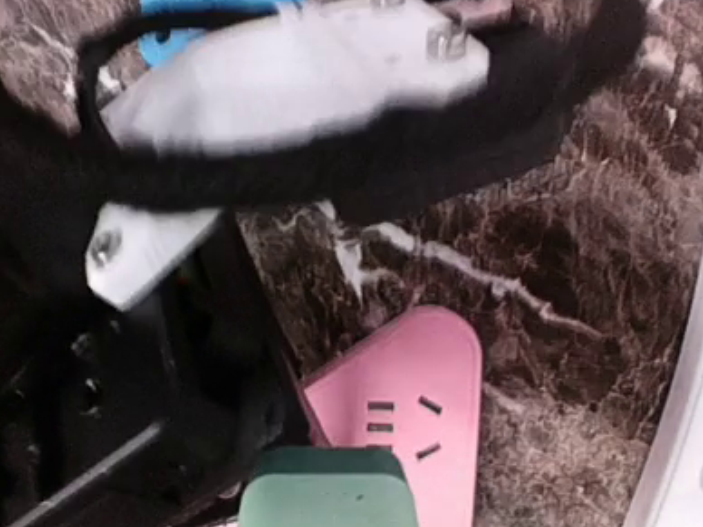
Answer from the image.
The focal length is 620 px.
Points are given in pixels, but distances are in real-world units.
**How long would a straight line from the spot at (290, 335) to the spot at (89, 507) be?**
Around 5.4 inches.

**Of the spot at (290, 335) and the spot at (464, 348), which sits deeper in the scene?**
The spot at (290, 335).

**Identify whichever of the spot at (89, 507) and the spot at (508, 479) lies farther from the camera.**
The spot at (508, 479).

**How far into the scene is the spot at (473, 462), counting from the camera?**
Around 6.7 inches.

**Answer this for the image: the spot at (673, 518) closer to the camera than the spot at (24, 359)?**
No.

